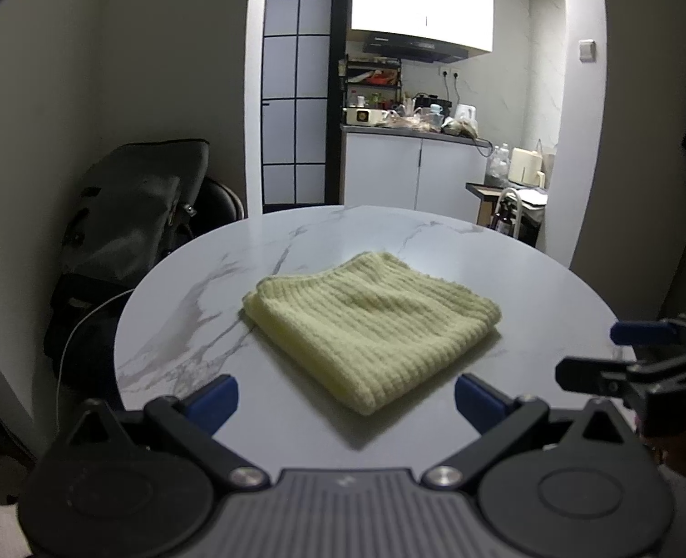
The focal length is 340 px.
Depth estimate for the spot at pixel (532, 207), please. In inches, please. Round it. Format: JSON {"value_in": 49}
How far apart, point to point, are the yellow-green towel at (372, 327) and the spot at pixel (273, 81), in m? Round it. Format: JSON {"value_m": 2.54}
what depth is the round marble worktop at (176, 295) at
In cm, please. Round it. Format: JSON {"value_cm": 31}
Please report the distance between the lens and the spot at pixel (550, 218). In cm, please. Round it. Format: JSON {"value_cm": 118}
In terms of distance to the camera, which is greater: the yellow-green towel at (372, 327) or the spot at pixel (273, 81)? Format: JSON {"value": "spot at pixel (273, 81)"}
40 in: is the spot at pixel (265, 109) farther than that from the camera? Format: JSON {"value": true}
